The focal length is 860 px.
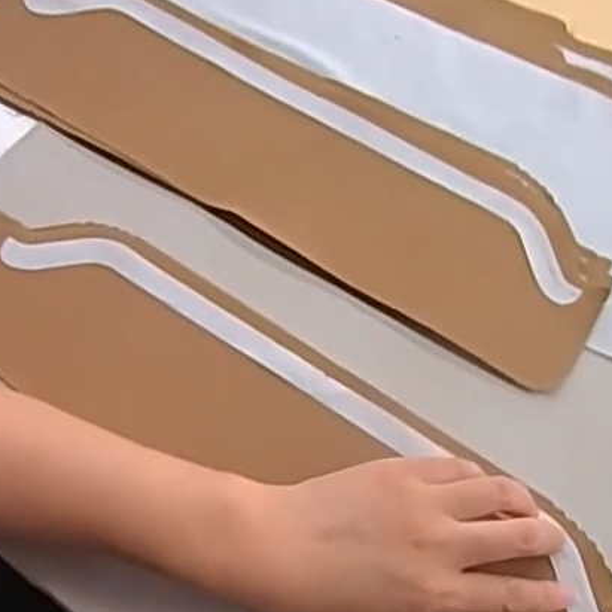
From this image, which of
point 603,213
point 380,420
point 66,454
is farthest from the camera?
point 603,213

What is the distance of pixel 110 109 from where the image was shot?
0.535 metres

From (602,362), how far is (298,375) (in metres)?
0.168

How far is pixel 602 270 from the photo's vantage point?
0.494 metres

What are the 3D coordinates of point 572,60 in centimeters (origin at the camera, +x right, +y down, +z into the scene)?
(17.1, -15.7, 56.6)

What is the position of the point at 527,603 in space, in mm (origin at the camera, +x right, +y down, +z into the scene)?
(104, 140, 397)

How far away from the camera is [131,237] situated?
1.640ft

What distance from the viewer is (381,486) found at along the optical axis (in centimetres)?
39.3

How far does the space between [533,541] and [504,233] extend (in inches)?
7.46

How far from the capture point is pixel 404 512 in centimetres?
38.4

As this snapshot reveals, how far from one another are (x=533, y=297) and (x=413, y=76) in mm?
163

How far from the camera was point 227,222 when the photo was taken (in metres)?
0.509

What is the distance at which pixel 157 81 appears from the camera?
21.43 inches

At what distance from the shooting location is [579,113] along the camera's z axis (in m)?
0.547

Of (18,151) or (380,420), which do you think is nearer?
(380,420)

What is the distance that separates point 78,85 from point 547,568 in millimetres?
388

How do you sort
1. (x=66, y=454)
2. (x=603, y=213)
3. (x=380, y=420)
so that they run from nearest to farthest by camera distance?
(x=66, y=454) → (x=380, y=420) → (x=603, y=213)

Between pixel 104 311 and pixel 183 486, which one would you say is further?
pixel 104 311

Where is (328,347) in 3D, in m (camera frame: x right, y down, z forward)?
(0.012, 0.023, 0.477)

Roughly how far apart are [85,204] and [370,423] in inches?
8.14

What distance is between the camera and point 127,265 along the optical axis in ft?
1.620

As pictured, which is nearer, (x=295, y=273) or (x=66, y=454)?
(x=66, y=454)

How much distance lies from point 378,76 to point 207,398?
234 mm
